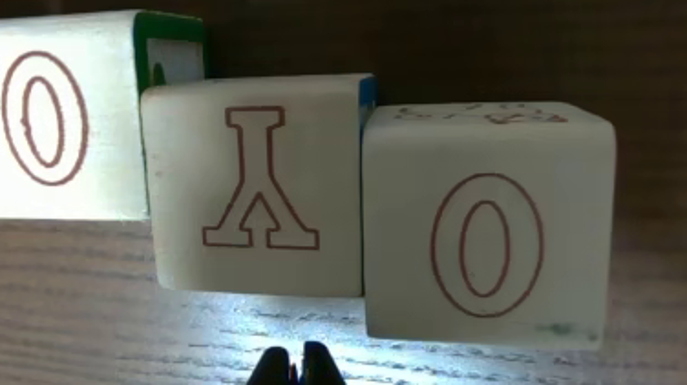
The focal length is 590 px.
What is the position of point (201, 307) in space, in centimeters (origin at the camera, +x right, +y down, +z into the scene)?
(-2.9, 2.3, 11.7)

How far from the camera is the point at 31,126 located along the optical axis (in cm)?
8.0

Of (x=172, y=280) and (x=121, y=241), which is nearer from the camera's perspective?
(x=172, y=280)

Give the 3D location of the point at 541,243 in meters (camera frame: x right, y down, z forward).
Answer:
(0.024, 0.006, 0.075)

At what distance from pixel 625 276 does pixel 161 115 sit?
0.266 feet

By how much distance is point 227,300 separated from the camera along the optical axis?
0.116 metres

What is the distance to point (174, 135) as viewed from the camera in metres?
0.078

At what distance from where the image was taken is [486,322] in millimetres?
78

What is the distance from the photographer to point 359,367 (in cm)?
11.6

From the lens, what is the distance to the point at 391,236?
0.077m

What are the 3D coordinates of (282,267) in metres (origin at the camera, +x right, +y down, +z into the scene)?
(-0.008, 0.010, 0.080)

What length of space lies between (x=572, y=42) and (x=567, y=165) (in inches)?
1.35

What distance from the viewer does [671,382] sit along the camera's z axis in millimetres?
109

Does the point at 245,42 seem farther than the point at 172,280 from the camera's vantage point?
Yes

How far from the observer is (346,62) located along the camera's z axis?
0.103m

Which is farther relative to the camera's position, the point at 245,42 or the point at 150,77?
the point at 245,42

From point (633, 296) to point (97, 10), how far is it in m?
0.108

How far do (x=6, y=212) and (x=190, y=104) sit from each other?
0.114 ft

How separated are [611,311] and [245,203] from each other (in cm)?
6.8

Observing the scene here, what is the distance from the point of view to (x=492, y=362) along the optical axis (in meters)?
0.112

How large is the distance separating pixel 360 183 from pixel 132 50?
35 mm
